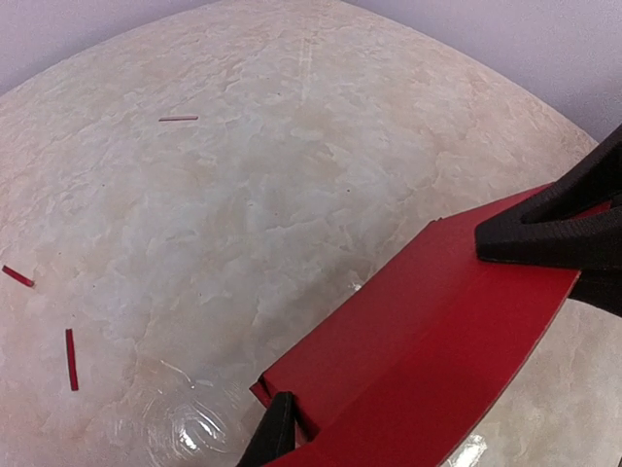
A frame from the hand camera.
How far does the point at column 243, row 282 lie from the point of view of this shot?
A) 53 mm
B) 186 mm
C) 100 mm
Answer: B) 186 mm
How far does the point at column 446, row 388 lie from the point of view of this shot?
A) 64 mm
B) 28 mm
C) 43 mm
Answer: A) 64 mm
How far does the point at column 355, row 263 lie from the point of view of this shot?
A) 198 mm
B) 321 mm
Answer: A) 198 mm
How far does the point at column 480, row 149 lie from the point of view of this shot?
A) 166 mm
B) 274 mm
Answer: B) 274 mm
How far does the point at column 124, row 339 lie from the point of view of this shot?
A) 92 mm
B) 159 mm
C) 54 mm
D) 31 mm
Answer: B) 159 mm
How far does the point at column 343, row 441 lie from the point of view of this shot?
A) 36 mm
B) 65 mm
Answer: B) 65 mm
